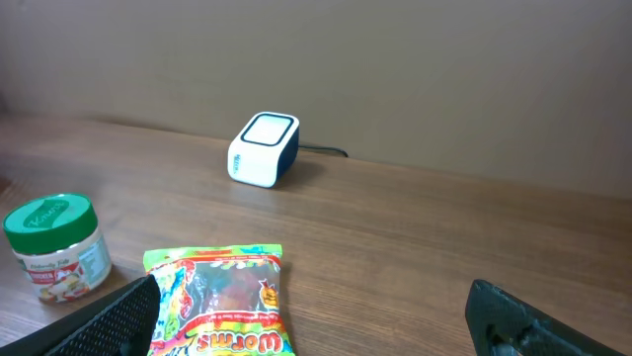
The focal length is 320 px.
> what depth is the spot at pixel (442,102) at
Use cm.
~54.2 centimeters.
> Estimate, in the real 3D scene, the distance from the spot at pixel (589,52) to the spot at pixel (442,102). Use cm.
~20.3 centimeters.
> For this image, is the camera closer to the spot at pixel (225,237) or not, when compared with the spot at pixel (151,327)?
No.
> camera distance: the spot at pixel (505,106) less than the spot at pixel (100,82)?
Yes.
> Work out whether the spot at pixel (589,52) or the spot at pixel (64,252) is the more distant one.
The spot at pixel (589,52).
